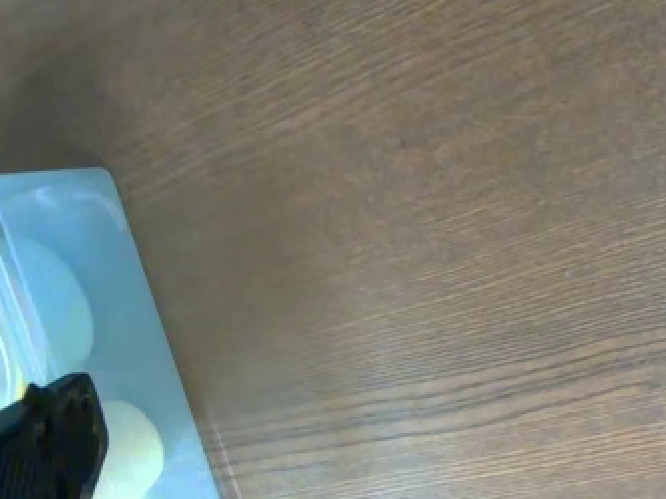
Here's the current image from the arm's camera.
| gap fingertips the container at pixel x=23, y=212 (inches) | 12 |
